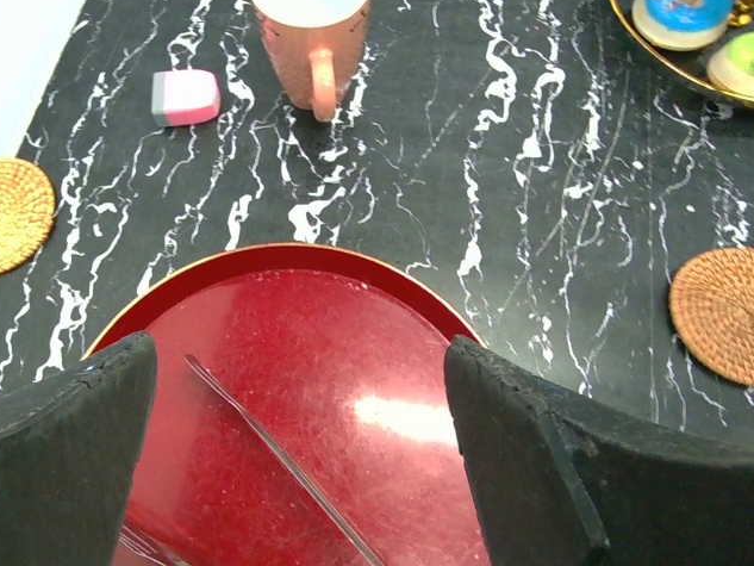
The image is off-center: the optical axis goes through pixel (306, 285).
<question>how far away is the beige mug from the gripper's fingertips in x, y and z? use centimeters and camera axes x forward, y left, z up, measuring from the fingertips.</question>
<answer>[18.0, -0.7, 18.5]</answer>
